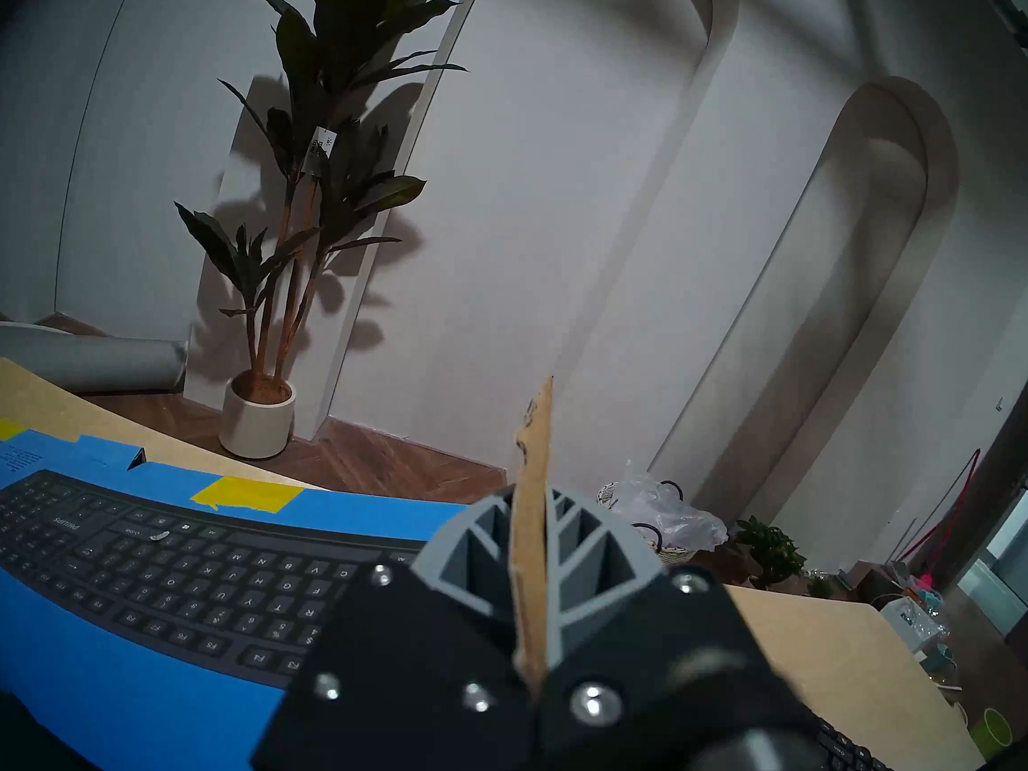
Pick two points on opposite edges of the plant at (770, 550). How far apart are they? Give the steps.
Actual size ≈ 30.5 cm
Opposite edges: (753, 516), (784, 578)
Size in the image = √((784 - 753)² + (578 - 516)²) = 69 px
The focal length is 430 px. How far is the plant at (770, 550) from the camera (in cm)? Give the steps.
Distance from the camera = focal length × actual size / size in the image = 430 × 30.5 / 69 = 190.1 cm
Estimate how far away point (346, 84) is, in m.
1.04
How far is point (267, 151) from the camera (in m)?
1.20
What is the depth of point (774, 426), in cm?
208.1
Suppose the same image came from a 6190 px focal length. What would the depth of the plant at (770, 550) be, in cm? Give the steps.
Distance from the camera = focal length × actual size / size in the image = 6190 × 30.5 / 69 = 2736.2 cm
